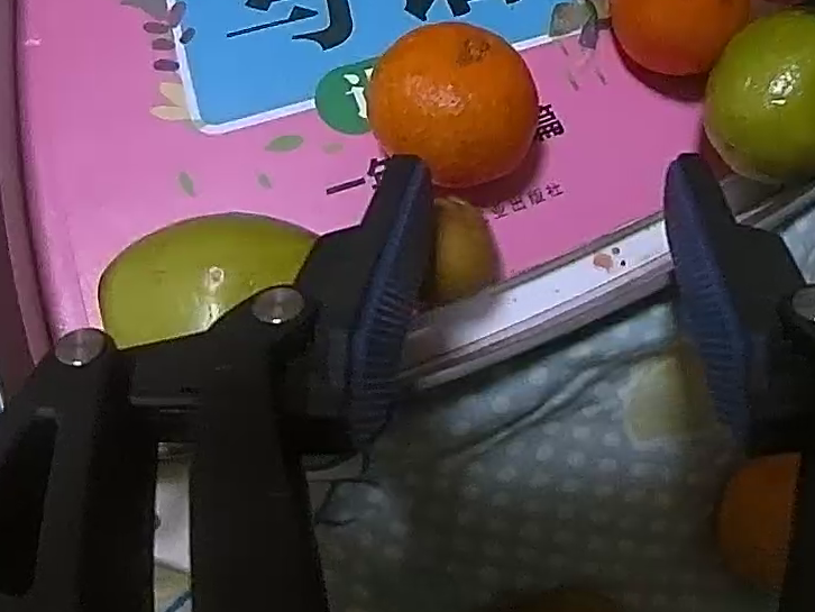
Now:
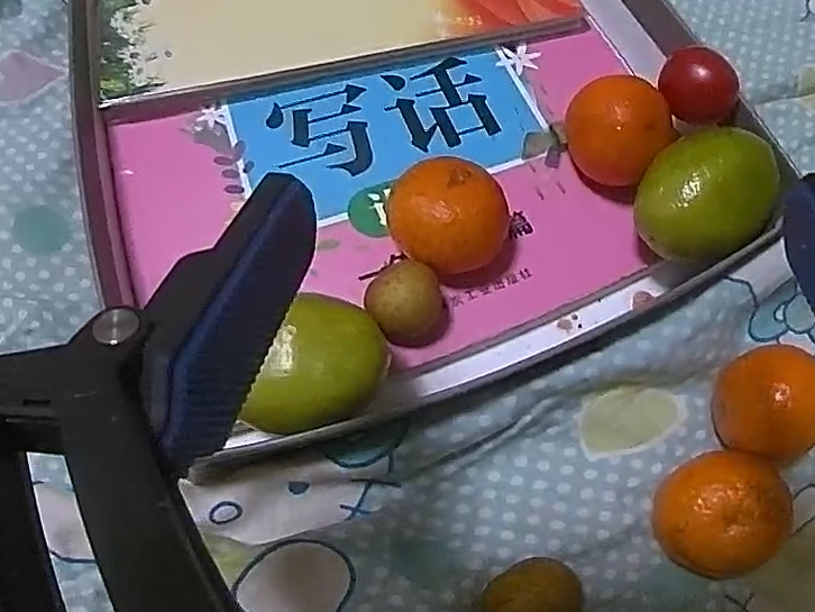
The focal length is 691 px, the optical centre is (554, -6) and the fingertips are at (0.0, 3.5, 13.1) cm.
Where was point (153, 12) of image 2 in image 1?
out of view
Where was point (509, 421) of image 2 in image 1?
[534, 402]
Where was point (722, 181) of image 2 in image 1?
out of view
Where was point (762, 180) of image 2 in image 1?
out of view
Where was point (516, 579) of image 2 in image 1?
out of view
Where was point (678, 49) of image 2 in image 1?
out of view
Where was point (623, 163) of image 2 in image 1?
[691, 43]
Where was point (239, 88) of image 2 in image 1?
out of view
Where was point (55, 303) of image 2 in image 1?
out of view
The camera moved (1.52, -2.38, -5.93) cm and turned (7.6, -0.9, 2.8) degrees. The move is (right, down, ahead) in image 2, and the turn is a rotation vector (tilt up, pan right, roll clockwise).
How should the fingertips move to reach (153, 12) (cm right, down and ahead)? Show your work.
In image 1: out of view, so can't triangulate
Depth ≈ 24.5 cm
Right of the camera ≈ -16.2 cm
Down from the camera ≈ 0.7 cm
From the fingertips = (right, down, depth) − fingertips = (-16.2, 0.7, 24.5) − (0.0, 3.5, 13.1) = (-16.2, -2.8, 11.4) cm
Between the fingers? no
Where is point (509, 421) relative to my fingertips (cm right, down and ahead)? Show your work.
In image 1: (534, 402)
Lens distortion: too large to triangulate
Depth ≈ 16.8 cm
Right of the camera ≈ -1.3 cm
Down from the camera ≈ 12.1 cm
From the fingertips = (right, down, depth) − fingertips = (-1.3, 12.1, 16.8) − (0.0, 3.5, 13.1) = (-1.3, 8.6, 3.7) cm
Between the fingers? no
